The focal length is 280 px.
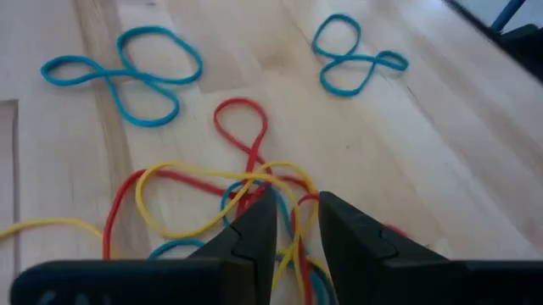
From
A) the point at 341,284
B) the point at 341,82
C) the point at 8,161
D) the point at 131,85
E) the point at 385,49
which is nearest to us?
the point at 341,284

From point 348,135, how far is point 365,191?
3.6 cm

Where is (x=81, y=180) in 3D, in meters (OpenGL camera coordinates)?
(-0.084, -0.011, -0.120)

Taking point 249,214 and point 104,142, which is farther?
point 104,142

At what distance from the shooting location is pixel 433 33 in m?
0.24

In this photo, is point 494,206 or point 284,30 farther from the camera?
point 284,30

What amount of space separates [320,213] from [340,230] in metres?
0.02

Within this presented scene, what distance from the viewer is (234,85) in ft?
0.55

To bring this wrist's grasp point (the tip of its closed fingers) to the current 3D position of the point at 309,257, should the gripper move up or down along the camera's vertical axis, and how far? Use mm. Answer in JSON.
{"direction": "down", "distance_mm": 25}

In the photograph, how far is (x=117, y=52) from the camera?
163mm

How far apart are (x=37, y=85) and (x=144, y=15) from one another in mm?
81

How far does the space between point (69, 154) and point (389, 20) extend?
0.26 m

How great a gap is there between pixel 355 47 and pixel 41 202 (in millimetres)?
210

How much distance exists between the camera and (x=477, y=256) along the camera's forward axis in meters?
0.14

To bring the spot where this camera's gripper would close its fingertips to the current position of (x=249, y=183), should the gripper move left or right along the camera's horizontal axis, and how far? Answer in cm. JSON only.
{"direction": "left", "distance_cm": 2.2}

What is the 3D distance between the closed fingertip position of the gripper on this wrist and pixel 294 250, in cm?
2.4

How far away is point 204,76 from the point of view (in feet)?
0.54

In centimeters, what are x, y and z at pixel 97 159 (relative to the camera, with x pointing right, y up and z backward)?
(-8.2, -0.2, -12.6)

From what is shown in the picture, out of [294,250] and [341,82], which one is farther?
[341,82]

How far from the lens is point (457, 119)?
0.19m

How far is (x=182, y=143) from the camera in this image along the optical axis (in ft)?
0.45

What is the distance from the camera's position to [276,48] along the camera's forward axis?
0.630 feet

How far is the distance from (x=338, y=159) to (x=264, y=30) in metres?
0.12

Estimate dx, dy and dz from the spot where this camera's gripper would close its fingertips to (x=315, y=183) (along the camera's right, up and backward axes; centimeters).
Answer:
(1.1, 0.5, -3.1)

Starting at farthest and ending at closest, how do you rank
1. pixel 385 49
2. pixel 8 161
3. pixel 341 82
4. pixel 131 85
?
pixel 385 49
pixel 341 82
pixel 131 85
pixel 8 161

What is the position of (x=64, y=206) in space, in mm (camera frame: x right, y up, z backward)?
(-87, -21, -113)

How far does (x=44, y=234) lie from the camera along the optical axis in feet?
0.35
